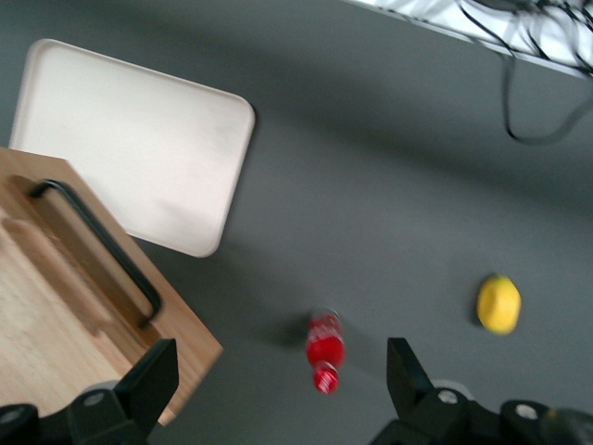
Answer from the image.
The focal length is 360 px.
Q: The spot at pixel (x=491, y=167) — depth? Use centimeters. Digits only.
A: 56.2
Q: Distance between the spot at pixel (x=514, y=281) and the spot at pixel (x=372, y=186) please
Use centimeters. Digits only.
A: 27.9
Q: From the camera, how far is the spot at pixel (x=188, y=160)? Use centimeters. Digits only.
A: 58.8
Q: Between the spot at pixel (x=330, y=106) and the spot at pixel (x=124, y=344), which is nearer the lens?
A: spot at pixel (x=124, y=344)
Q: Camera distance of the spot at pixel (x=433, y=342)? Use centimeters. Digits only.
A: 59.4
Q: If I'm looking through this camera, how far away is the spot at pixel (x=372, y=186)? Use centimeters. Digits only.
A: 57.5
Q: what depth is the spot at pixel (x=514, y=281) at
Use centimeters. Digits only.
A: 57.7
